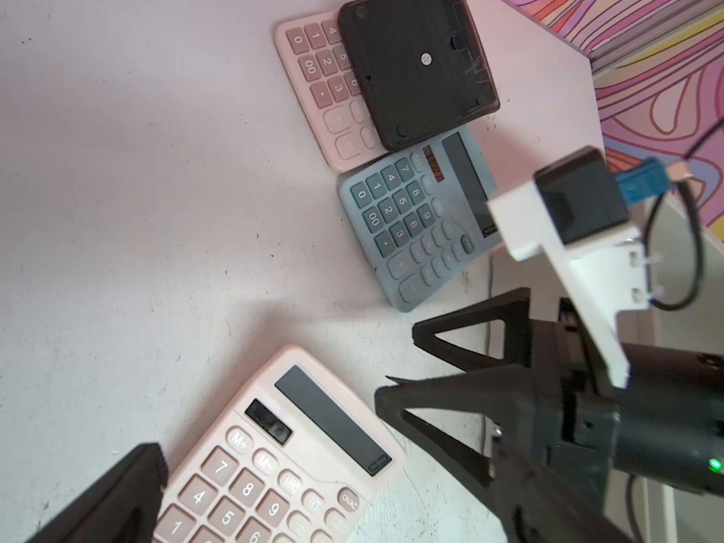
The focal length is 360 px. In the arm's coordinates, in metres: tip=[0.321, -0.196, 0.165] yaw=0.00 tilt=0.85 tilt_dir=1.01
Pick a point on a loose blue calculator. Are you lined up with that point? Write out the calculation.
Loose blue calculator: at (415, 222)
Going straight down, the gripper lands at: (200, 399)
Error right in the image ≈ 0.166 m
Error up in the image ≈ 0.130 m
Image right, in the arm's axes = (cos(yaw), sin(yaw)) = (cos(0.00), sin(0.00)) = (1.000, 0.000)
Image up, in the arm's axes = (-sin(yaw), cos(yaw)) = (0.000, 1.000)
Move = error right × image right + error up × image up = 0.166 × (1.000, 0.000) + 0.130 × (0.000, 1.000) = (0.166, 0.130) m
Target = tip + move = (0.321, -0.196) + (0.166, 0.130) = (0.487, -0.066) m
Length of the move = √(0.166² + 0.130²) = 0.211 m
Lined up (within 0.02 m)? 0.211 ≥ 0.02, so no
